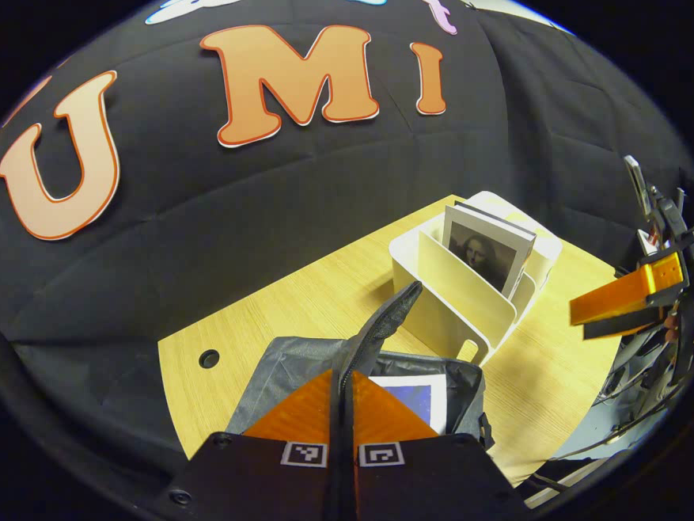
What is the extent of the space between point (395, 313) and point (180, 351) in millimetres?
608

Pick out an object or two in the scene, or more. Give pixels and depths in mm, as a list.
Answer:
- schoolbag (305, 361): 432 mm

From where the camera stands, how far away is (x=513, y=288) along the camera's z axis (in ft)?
1.214

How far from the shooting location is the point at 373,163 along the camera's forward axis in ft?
2.100

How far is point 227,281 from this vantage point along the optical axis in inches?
22.30

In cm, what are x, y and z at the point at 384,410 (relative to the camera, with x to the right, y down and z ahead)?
(1.7, 7.3, 9.0)

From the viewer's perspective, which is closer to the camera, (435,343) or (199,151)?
(199,151)

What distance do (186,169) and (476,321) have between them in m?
0.627

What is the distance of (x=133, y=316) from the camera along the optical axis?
1.420 ft

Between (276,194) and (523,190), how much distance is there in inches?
48.38

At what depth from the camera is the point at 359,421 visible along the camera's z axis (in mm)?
82

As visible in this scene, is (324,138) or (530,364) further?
(324,138)

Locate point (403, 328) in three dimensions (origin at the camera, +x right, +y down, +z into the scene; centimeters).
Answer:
(12.2, 16.4, 50.9)

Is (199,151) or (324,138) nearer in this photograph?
(199,151)

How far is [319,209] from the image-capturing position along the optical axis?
2.025 feet

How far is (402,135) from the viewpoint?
63.2 cm

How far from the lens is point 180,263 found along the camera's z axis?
46.1 centimetres

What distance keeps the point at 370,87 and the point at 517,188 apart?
3.384ft
